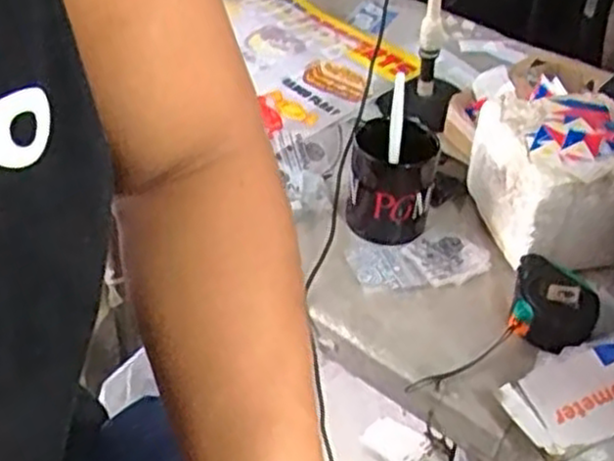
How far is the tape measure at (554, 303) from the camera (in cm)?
65.0
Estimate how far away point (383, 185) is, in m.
0.693
